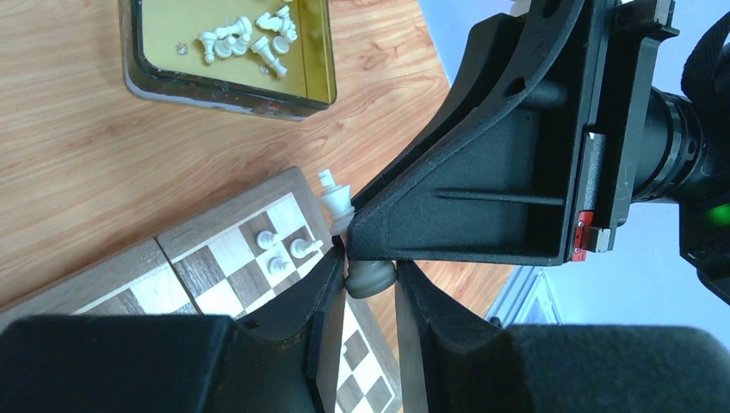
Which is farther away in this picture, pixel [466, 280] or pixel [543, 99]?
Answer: Between pixel [466, 280] and pixel [543, 99], the greater distance from the camera belongs to pixel [466, 280].
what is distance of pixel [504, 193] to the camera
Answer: Relative to the camera, pixel [504, 193] sits at a depth of 137 millimeters.
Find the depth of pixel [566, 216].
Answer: Looking through the camera, pixel [566, 216] is about 134 millimeters away.
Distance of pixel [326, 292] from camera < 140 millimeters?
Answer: yes
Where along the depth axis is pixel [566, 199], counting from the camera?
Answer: Along the camera's viewing axis, pixel [566, 199] is 134 millimeters out.
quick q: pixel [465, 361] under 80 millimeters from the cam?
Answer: yes
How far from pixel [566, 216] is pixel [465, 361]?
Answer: Going straight from pixel [465, 361] to pixel [566, 216] covers 108 millimeters.
